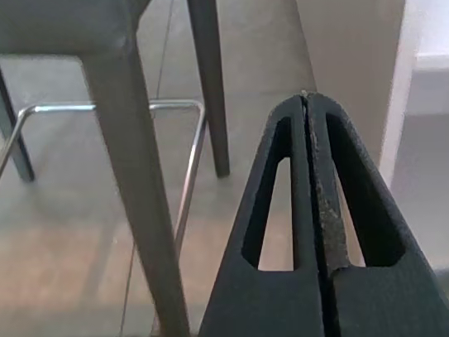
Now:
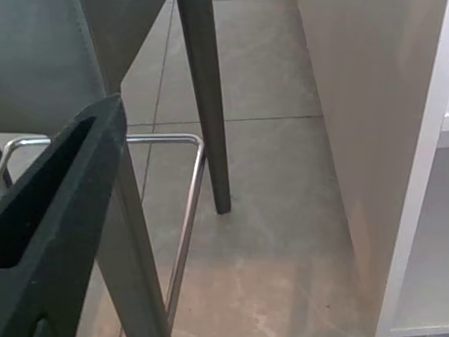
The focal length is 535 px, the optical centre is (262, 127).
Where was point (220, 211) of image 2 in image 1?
[219, 175]
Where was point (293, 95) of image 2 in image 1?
[288, 73]
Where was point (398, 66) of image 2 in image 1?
[377, 20]
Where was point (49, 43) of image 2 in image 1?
out of view
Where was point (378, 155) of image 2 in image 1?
[362, 105]
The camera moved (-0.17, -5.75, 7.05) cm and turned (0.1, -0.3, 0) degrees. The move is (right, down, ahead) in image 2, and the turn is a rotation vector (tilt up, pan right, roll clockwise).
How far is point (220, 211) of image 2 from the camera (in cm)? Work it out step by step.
Match in image 1: (219, 175)
Lens distortion: small
Corrected for the turn = (219, 175) rotated by (-0.1, 0.3, 0) degrees = (222, 176)
Parallax in y = 176 - 211 = -35 px
Pixels from centre = 176 - 127 = 49 px
Depth = (focal length · move down - pixels from centre · move ahead) / parallax = (535 · (-5.75) - 49 · 7.05) / (-35) = (-3076.25 - 345.45) / (-35) = -3421.7 / (-35) = 97.8 cm
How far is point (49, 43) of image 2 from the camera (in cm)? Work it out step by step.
Match in image 1: out of view, so can't triangulate
Estimated depth ≈ 29.1 cm
